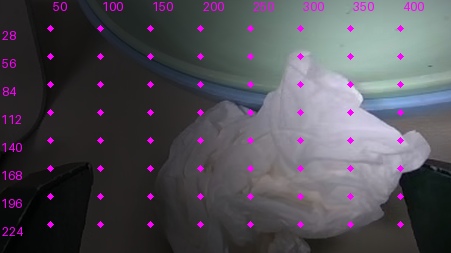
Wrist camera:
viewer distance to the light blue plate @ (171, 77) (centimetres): 11.5
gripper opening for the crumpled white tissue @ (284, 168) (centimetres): 3.4
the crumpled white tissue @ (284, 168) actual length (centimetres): 5.1
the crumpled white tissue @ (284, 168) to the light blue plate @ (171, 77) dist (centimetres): 3.9
